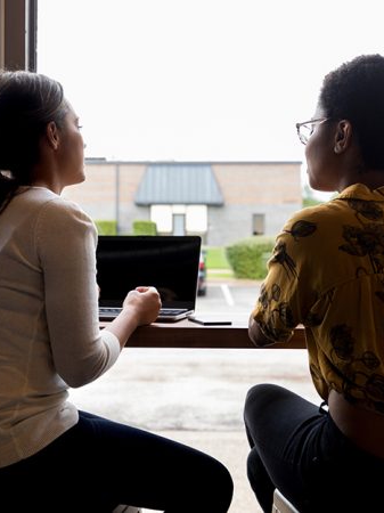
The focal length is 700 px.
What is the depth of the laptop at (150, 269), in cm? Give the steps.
Edge pixels: (96, 277), (198, 277)
Physical size ≈ 28.4 cm
Apparent size = 198 − 96 = 102 px
Distance from the camera = focal length × physical size ÷ apparent size = 700 × 28.4 ÷ 102 = 194.9 cm
